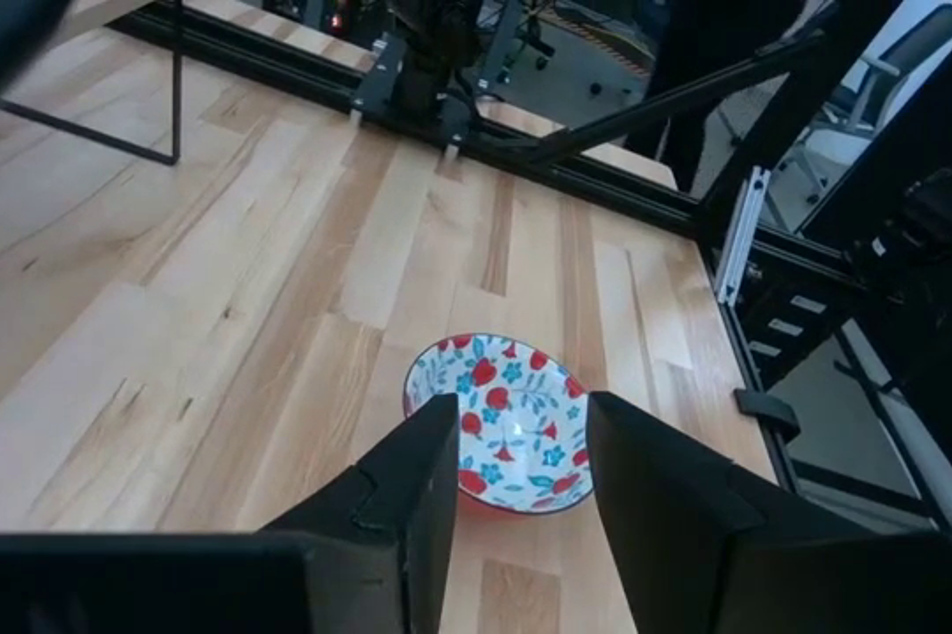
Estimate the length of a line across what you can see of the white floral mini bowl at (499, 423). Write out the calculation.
Actual size ≈ 10.3 cm
Edge pixels: (498, 335), (498, 506)
Size in pixels = 506 − 335 = 171 px
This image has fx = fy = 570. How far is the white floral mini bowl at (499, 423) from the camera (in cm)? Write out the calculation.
Depth = focal length × actual size / size in pixels = 570 × 10.3 / 171 = 34.3 cm
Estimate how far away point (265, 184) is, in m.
0.481
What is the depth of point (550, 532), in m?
0.340
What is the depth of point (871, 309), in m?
0.714
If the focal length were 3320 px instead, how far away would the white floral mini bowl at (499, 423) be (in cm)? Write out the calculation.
Depth = focal length × actual size / size in pixels = 3320 × 10.3 / 171 = 200.0 cm
